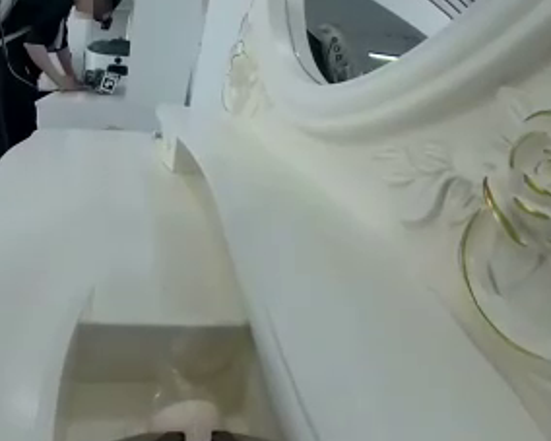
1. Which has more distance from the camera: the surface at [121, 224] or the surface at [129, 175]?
The surface at [129, 175]
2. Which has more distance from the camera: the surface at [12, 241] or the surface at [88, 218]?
The surface at [88, 218]
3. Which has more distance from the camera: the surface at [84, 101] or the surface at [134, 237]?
The surface at [84, 101]
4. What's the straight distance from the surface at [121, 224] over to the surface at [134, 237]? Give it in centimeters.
Around 3.6 centimetres
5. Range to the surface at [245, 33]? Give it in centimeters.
Around 52.5 centimetres
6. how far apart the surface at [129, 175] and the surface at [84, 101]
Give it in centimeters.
Around 87.6 centimetres
